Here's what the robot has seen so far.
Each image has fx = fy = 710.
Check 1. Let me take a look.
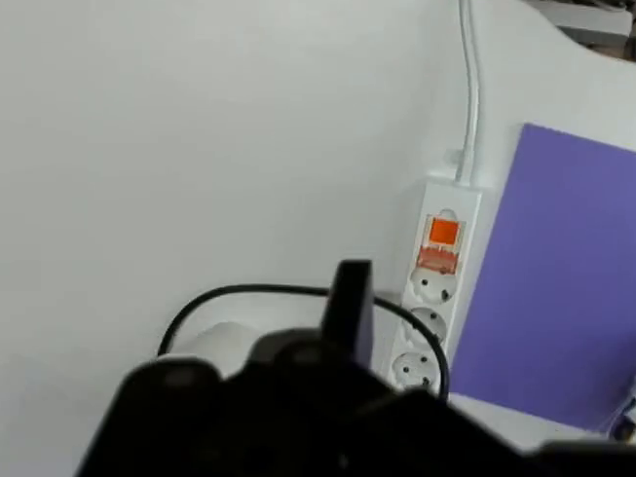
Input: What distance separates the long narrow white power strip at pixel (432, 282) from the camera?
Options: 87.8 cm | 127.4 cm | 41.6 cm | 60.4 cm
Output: 60.4 cm
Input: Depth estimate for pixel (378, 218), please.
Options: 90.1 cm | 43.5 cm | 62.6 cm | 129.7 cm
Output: 62.6 cm
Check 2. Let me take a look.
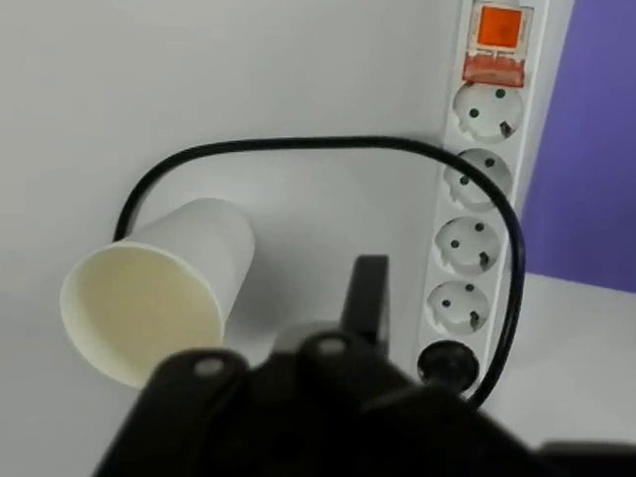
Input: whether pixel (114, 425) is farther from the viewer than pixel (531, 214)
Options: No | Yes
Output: Yes
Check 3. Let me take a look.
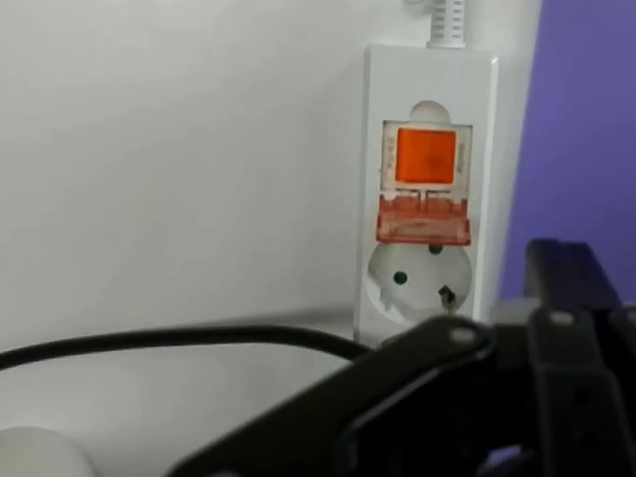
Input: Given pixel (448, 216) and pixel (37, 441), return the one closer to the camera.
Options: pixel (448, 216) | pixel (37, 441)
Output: pixel (448, 216)
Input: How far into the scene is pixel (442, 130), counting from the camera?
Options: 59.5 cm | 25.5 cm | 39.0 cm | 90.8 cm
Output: 25.5 cm
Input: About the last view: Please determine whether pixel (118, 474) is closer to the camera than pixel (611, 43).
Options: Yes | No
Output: No
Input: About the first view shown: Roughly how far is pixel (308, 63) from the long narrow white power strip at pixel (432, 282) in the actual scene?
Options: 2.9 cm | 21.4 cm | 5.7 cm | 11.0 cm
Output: 21.4 cm
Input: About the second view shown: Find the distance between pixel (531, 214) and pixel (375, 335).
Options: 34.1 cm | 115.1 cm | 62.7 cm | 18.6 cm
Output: 34.1 cm
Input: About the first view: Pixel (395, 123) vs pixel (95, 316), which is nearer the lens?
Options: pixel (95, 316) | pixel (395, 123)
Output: pixel (395, 123)
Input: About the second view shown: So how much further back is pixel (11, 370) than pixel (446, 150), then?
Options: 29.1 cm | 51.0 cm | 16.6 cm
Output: 16.6 cm
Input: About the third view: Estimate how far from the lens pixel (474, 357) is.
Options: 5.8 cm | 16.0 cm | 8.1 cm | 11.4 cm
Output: 11.4 cm
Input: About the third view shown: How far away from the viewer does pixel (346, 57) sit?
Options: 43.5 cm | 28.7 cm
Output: 28.7 cm
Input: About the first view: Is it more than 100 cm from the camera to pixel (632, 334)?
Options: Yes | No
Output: No
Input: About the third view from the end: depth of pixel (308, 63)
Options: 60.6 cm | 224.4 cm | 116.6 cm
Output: 60.6 cm
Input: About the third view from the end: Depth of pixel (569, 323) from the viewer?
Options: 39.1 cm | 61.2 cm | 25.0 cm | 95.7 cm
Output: 61.2 cm
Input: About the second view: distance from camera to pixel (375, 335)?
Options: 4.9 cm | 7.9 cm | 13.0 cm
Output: 13.0 cm
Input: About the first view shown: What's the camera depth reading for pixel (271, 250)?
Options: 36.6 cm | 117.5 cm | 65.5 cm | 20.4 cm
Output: 65.5 cm
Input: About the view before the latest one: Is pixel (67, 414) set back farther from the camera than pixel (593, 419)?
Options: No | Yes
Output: Yes
